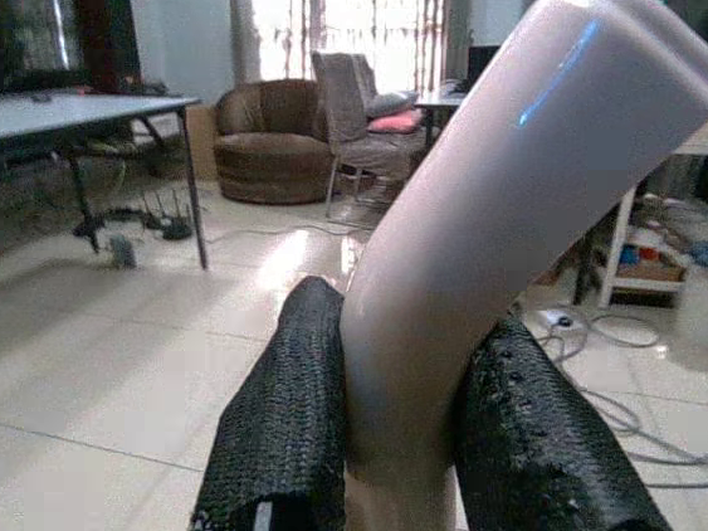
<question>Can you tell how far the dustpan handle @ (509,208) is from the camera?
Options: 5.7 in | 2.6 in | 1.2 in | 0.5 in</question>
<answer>2.6 in</answer>
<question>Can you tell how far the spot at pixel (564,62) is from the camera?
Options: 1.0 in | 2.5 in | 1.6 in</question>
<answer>2.5 in</answer>
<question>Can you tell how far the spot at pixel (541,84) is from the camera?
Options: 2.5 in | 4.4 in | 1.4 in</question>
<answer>2.5 in</answer>
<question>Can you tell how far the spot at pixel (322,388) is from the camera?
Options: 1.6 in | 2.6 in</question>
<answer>2.6 in</answer>
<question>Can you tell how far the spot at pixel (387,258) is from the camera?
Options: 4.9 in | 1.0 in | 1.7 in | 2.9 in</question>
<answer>2.9 in</answer>
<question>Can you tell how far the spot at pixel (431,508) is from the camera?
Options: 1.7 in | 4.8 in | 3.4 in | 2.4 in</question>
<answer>3.4 in</answer>
